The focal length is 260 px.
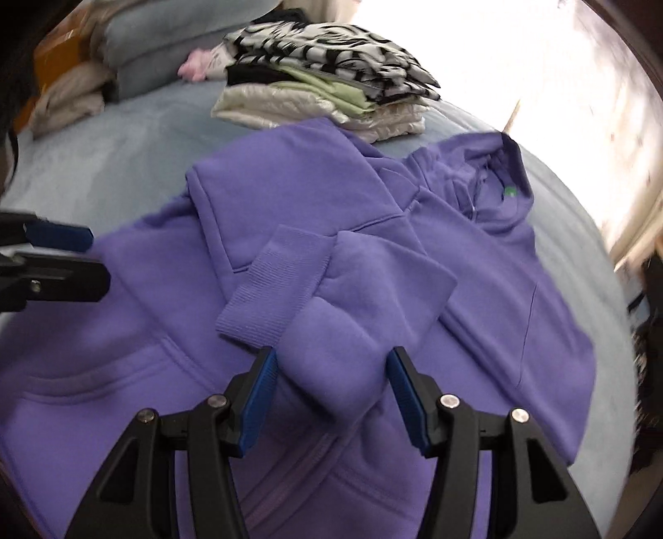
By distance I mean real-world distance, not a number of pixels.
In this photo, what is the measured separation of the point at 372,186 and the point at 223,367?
0.180m

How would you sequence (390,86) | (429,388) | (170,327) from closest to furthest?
(429,388) < (170,327) < (390,86)

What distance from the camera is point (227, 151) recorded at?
0.189 metres

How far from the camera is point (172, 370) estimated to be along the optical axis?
0.411 ft

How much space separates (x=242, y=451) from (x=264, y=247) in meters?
0.127

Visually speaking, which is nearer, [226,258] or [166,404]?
[166,404]

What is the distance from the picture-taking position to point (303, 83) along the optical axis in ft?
0.840

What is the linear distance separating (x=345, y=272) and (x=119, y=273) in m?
0.178

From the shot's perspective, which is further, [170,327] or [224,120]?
[224,120]

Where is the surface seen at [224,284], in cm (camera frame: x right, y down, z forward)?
(-7.1, -0.1, 15.6)

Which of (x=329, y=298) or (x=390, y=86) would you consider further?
(x=390, y=86)

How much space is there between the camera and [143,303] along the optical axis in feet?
0.471

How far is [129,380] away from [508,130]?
1.363 meters

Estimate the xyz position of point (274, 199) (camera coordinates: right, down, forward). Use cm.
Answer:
(-4.4, -6.6, 18.2)

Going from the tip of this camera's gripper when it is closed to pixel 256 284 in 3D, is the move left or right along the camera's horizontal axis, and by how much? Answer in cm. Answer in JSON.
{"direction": "left", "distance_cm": 4.6}

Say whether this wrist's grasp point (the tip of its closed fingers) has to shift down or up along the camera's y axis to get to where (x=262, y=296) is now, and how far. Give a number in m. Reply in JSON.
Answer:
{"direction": "up", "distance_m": 0.030}

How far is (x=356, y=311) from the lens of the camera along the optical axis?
0.130 m

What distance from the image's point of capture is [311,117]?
27.4 cm

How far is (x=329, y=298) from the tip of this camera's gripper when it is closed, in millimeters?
30

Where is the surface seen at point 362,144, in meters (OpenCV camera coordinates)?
(0.037, -0.169, 0.269)

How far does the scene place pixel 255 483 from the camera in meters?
0.101

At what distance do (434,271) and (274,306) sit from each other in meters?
0.102

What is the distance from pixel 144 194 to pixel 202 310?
0.569 ft

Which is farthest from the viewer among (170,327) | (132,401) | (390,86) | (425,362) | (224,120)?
(224,120)

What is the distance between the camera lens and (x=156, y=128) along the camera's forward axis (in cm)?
29.7

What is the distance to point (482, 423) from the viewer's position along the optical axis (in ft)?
0.203

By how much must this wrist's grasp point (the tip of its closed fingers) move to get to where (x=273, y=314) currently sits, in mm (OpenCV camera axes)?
(-33, -20, 4)
